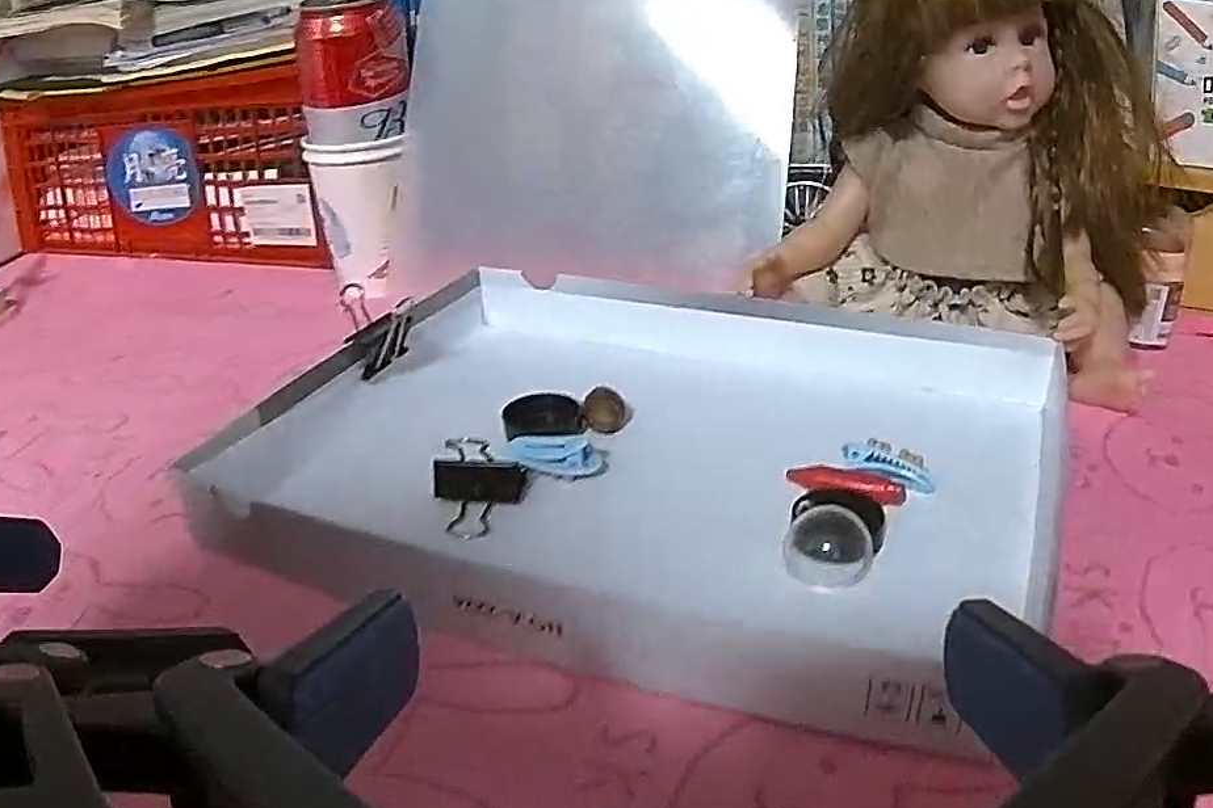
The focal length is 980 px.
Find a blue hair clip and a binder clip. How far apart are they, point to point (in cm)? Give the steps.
Blue hair clip: at (872, 455), depth ~ 37.1 cm
Binder clip: at (471, 479), depth ~ 36.2 cm
Difference in the image plane ~ 15.2 cm
Depth difference = 37.1 - 36.2 = 0.9 cm
Straight-line distance = sqrt(difference in the image plane**2 + depth difference**2) = sqrt(15.2**2 + 0.9**2) = 15.2 cm
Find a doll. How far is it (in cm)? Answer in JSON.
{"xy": [997, 189], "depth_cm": 45.9}
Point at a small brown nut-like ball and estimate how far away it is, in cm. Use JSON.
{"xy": [603, 408], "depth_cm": 40.7}
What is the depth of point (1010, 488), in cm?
36.7
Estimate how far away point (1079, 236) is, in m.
0.448
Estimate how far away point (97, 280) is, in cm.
63.1
